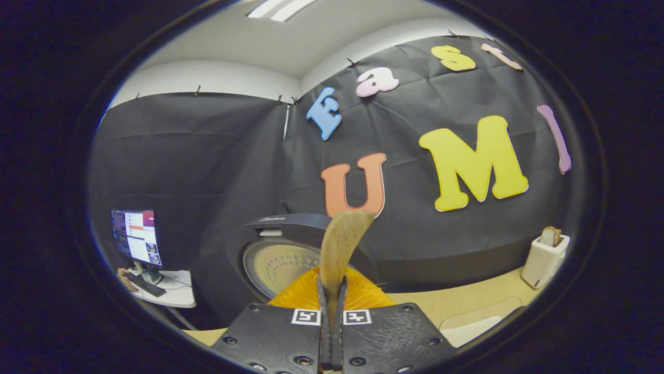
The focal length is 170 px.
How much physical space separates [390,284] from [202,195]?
41.92 inches

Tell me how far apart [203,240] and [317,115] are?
1053 millimetres

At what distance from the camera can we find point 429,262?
1.672 feet

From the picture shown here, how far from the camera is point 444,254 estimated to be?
0.47 meters

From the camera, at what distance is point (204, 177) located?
2.500 feet

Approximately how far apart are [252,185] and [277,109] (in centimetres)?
70.7

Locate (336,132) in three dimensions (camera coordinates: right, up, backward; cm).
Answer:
(3.7, 40.8, -81.8)

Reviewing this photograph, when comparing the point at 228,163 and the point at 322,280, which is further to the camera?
the point at 228,163

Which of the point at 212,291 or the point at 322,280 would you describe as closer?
the point at 322,280

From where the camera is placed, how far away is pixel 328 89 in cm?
86.8

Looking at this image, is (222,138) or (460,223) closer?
(460,223)

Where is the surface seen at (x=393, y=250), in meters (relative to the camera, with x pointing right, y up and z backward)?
(0.247, -0.210, -0.603)

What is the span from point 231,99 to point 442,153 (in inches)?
52.07

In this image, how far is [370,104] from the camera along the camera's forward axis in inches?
26.96

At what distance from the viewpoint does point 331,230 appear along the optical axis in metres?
0.11

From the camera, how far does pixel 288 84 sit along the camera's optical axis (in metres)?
1.62

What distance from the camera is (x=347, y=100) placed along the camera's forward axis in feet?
2.56

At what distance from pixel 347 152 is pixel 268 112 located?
0.74 meters

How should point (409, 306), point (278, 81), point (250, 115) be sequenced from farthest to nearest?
point (278, 81) > point (250, 115) > point (409, 306)

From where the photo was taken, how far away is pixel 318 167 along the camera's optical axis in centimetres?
88.2

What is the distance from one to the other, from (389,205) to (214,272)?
1.00 meters

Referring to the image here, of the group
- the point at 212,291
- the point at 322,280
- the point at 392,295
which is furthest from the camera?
the point at 212,291

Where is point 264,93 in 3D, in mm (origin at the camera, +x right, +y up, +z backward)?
(-695, 1324, -1394)
